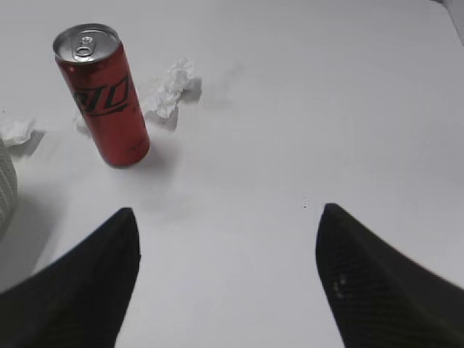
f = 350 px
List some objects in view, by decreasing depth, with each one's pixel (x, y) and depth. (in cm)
1. crumpled white tissue: [165, 96]; 43.1 cm
2. crumpled white tissue: [12, 133]; 39.5 cm
3. gray woven container: [8, 178]; 32.2 cm
4. red soda can: [91, 59]; 28.0 cm

